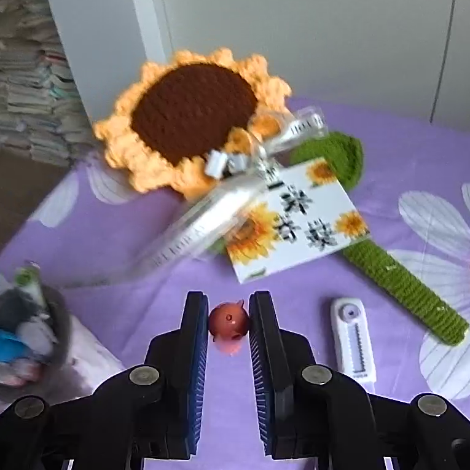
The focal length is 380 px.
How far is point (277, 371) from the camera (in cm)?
7.6
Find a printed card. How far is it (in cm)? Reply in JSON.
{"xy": [306, 218], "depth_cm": 29.3}
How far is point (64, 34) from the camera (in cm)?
70.8
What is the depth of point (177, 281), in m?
0.30
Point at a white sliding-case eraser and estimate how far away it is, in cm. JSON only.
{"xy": [354, 348], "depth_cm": 23.2}
